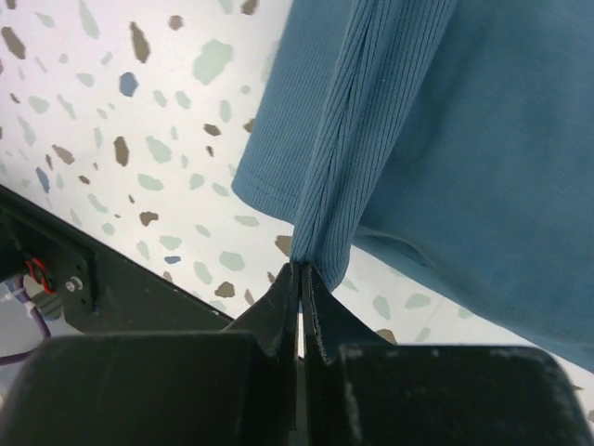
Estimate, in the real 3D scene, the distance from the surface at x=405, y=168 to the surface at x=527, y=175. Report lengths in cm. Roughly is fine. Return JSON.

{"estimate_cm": 5}

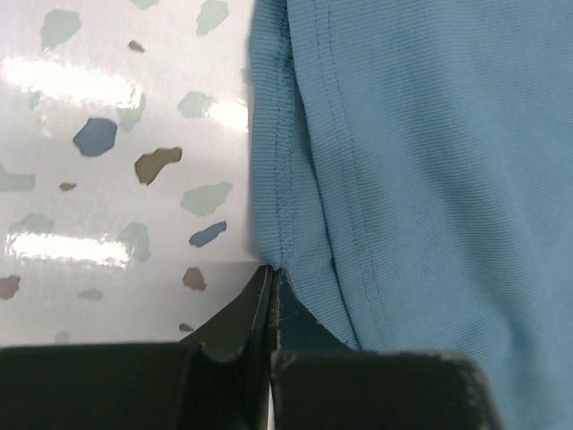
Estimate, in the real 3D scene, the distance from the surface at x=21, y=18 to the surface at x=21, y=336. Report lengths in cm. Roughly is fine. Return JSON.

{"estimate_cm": 11}

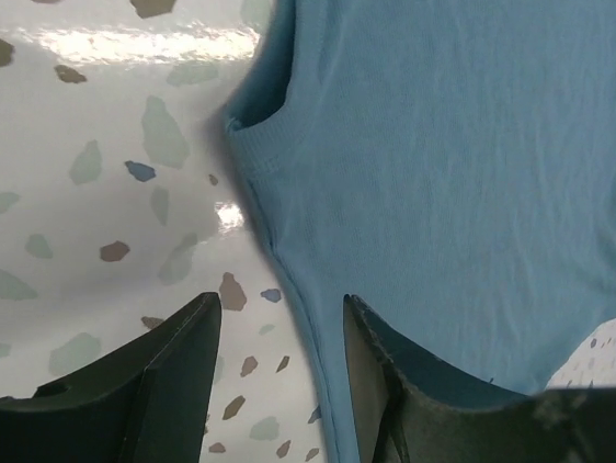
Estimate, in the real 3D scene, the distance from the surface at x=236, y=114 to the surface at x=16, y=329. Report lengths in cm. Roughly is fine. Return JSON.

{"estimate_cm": 11}

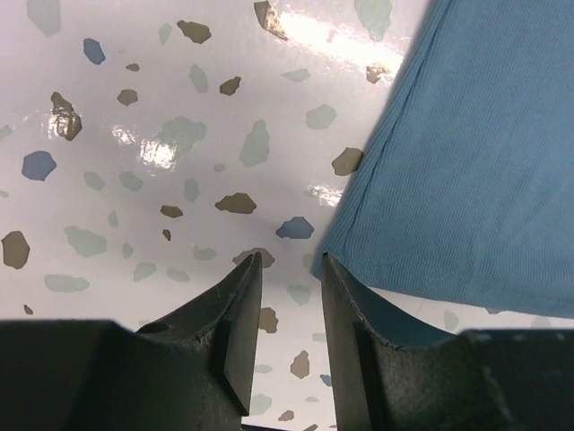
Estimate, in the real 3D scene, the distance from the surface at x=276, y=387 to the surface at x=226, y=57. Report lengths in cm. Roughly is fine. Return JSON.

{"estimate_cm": 19}

